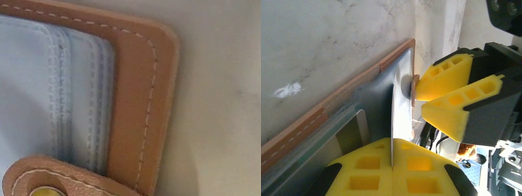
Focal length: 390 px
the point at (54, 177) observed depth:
3.4 inches
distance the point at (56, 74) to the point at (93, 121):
0.5 inches
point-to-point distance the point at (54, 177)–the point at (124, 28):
1.4 inches
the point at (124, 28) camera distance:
2.9 inches
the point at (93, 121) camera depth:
3.2 inches
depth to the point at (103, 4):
3.1 inches
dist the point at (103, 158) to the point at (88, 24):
1.1 inches
